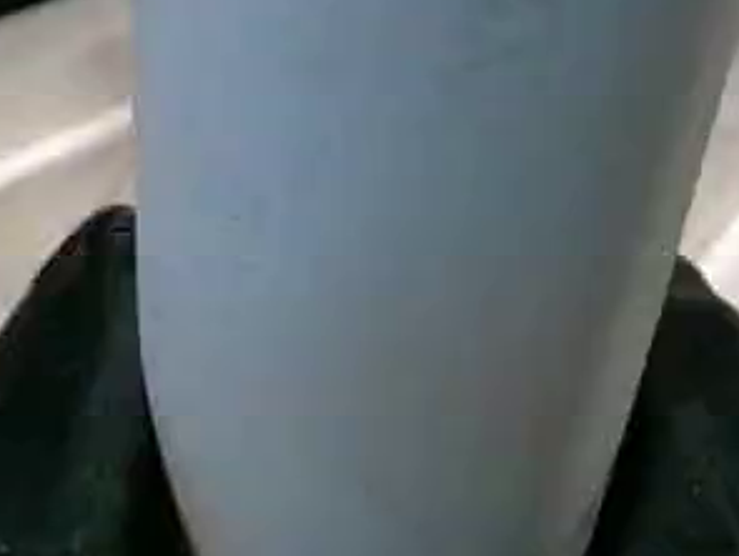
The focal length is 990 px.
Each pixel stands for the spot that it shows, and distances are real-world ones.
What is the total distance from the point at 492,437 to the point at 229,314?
18 millimetres

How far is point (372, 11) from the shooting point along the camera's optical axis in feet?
0.159

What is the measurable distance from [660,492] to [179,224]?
37mm

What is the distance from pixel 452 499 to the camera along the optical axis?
66 mm

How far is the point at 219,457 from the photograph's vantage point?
0.067 metres

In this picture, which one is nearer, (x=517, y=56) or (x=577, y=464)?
(x=517, y=56)

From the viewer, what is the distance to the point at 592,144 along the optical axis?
0.054 m

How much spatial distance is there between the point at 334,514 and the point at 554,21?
35mm

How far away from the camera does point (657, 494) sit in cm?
7.1

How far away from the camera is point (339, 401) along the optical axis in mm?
61

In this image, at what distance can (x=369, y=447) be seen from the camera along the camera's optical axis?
63 millimetres

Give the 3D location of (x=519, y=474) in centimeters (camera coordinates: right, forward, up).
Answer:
(1.0, 6.7, -1.3)

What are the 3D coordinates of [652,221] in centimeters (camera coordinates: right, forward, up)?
(1.7, 6.1, 0.4)

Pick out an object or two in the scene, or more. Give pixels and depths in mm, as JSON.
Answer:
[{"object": "white tube", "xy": [429, 128], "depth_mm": 52}]

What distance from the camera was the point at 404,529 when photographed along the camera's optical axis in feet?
0.220
